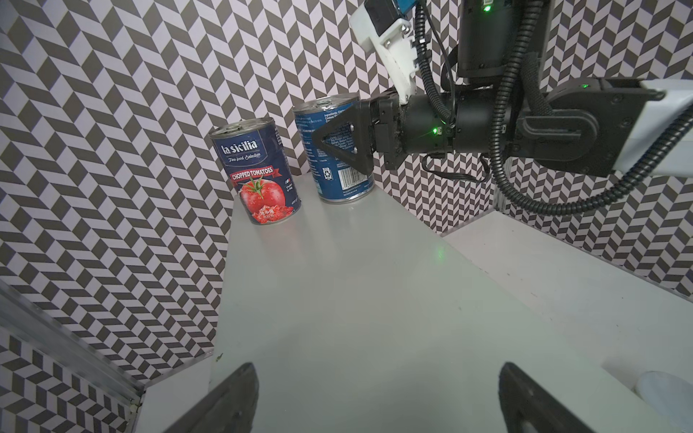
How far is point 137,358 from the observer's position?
55.8cm

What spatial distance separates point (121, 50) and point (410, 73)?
43.7 centimetres

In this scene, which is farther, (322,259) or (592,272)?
(592,272)

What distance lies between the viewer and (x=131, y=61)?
0.369 meters

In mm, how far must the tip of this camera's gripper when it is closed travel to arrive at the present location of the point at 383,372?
60

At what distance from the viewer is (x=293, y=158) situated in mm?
537

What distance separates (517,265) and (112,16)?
911 millimetres

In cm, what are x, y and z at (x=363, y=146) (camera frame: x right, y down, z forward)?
(-1.1, -9.4, 26.8)

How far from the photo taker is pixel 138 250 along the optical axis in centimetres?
47.4

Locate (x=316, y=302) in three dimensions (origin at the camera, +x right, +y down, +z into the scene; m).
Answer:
(-0.047, 0.051, 0.199)

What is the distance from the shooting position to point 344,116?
0.854ft

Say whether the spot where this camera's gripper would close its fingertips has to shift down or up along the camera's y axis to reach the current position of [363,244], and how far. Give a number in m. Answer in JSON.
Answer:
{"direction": "up", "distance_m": 0.043}

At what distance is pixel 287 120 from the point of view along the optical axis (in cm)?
49.9

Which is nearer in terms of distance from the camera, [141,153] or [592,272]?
[141,153]

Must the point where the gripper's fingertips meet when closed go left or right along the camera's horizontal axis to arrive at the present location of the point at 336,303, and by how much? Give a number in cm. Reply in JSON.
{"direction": "left", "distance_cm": 2.9}

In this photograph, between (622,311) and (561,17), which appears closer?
(622,311)

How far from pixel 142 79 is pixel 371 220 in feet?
1.422

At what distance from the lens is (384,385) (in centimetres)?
14.1

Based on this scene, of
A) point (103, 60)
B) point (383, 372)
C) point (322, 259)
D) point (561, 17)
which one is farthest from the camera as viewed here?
point (561, 17)

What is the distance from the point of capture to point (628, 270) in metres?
0.663

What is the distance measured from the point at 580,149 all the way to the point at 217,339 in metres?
0.325

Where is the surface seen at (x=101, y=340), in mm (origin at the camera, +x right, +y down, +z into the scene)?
(-577, 203, 509)

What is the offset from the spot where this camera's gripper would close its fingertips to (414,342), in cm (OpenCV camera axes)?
(2.7, 1.4, 6.6)

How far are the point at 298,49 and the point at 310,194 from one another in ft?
0.940

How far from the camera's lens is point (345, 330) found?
17.4cm

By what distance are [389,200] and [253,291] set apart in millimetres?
187

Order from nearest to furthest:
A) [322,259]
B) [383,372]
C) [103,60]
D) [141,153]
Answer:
[383,372], [322,259], [103,60], [141,153]
